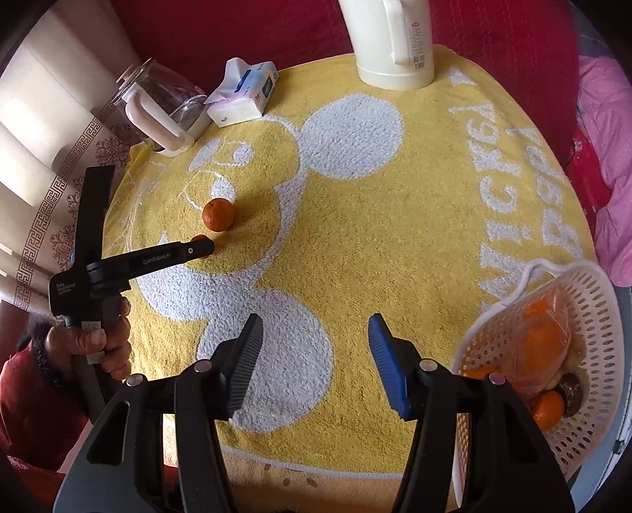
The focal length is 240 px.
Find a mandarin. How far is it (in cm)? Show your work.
Pixel: (218, 214)
Edge pixels: (213, 231), (224, 198)
Apparent size = sqrt((224 - 213)^2 + (231 - 198)^2) = 35 px
Physical size ≈ 3.9 cm
Distance = focal length * physical size / apparent size = 240 * 3.9 / 35 = 26.7 cm
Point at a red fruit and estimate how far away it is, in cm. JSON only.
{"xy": [200, 237], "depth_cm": 25.1}
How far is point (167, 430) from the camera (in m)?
0.208
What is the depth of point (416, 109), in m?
0.250
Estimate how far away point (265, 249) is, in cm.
25.0
